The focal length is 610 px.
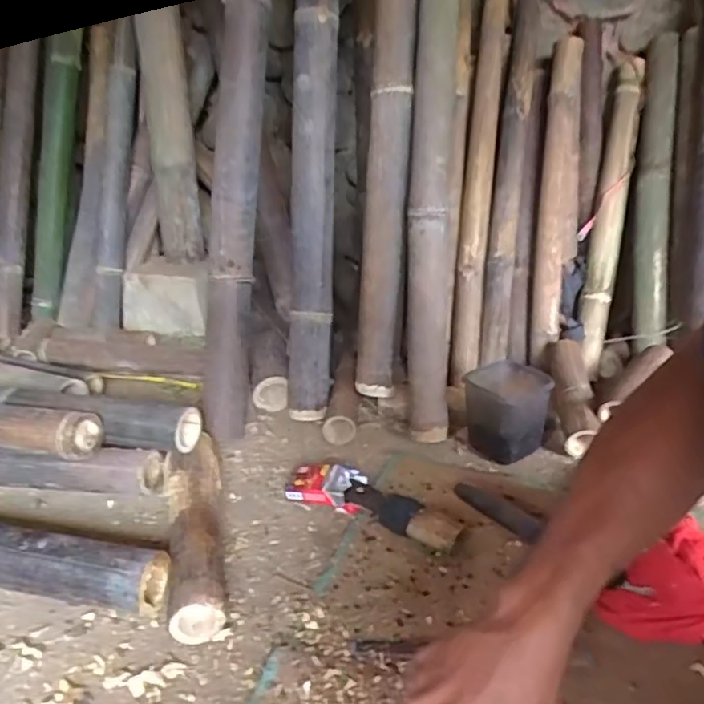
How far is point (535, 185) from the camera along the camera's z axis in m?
1.184

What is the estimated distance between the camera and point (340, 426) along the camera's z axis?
0.969 m

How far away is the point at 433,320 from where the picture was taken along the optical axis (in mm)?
937

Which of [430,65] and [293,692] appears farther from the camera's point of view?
[430,65]

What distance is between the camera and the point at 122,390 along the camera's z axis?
3.853 ft

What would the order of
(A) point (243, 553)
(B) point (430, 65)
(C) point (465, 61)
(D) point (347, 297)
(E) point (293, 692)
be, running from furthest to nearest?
(D) point (347, 297)
(C) point (465, 61)
(B) point (430, 65)
(A) point (243, 553)
(E) point (293, 692)

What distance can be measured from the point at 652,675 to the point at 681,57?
1.096m

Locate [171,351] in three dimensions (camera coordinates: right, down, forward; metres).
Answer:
(-0.372, -0.001, 1.251)

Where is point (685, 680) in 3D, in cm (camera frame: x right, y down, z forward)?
(32.6, 32.0, 58.7)

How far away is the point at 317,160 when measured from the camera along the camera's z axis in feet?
3.006

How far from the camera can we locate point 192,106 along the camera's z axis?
139.4cm

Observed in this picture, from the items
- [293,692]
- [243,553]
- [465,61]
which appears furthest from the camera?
[465,61]

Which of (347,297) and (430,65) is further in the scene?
(347,297)

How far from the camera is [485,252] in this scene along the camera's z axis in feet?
3.760

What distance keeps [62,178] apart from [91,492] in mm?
903

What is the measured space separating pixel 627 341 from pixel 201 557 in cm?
89.0

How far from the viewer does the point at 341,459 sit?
95.4 centimetres

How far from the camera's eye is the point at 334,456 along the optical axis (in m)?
0.958

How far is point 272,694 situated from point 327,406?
1.660 ft

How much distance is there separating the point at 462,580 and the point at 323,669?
0.632 feet

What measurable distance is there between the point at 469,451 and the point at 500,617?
0.588m

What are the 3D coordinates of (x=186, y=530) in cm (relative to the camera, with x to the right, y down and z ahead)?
(-19.5, 21.0, 71.5)
